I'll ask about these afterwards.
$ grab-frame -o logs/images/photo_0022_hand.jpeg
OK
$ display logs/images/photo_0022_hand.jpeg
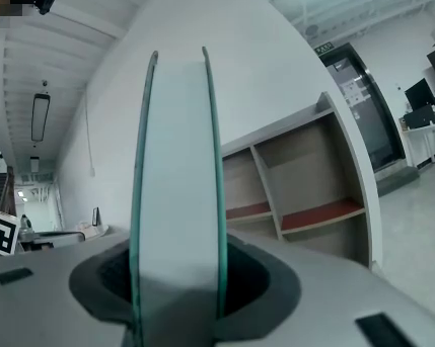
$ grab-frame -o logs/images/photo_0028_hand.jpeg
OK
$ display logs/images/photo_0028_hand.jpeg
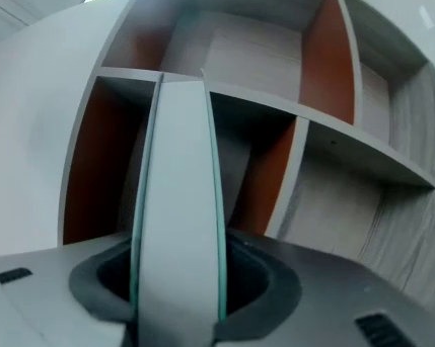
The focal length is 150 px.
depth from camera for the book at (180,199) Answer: 9.4 cm
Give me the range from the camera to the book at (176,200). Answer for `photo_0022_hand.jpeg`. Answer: 7.4 cm
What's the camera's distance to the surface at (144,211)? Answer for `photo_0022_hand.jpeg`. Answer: 6.9 cm
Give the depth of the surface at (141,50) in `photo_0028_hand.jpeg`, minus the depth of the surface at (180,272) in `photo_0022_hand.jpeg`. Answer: 9.7 cm
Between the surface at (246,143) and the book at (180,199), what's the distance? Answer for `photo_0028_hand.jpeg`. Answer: 18.2 cm
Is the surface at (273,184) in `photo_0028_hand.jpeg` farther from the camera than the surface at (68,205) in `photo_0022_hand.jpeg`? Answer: no
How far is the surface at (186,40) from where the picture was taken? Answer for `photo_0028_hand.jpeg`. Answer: 22.2 cm
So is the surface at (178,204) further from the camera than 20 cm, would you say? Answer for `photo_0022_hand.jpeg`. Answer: no
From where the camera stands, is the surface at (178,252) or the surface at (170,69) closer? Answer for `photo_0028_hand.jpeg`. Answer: the surface at (178,252)
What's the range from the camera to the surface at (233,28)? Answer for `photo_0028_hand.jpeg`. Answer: 22.4 cm
